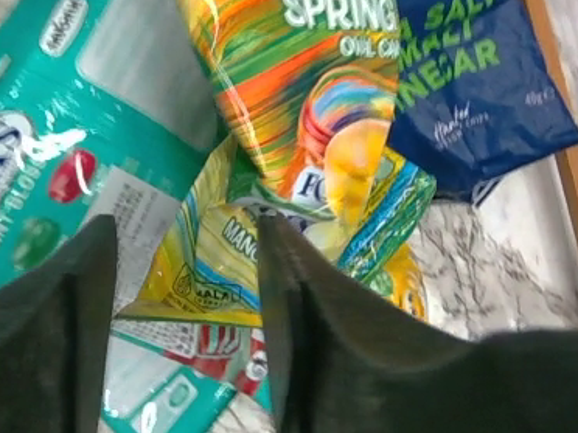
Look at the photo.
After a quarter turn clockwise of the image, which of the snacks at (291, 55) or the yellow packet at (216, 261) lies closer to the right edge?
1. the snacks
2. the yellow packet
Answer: 1
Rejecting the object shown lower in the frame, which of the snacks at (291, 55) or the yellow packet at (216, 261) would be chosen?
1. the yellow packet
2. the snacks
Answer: 2
